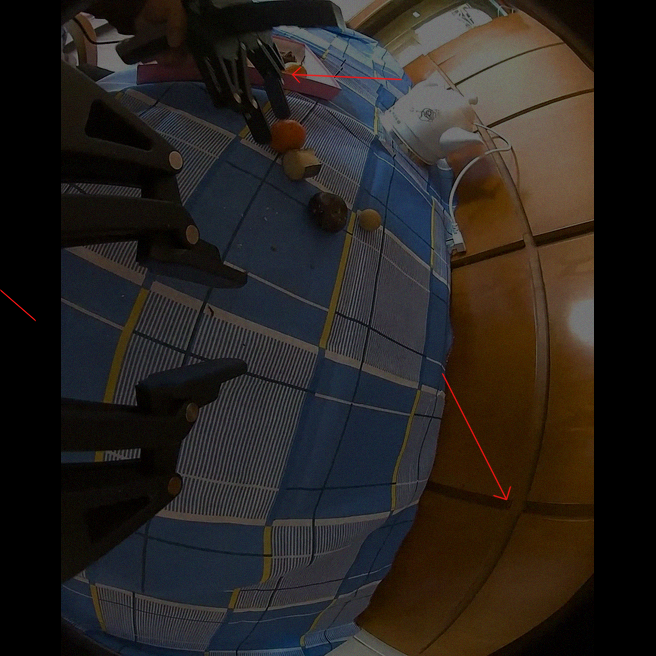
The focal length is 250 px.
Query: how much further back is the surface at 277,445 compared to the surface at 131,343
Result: The gap is 5.0 cm.
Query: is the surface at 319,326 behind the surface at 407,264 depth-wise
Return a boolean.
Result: False
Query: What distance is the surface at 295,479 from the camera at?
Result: Maybe 19.6 cm.
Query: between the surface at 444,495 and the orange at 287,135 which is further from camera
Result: The surface at 444,495 is the farther one.
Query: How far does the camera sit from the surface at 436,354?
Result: I'd say 31.8 cm.
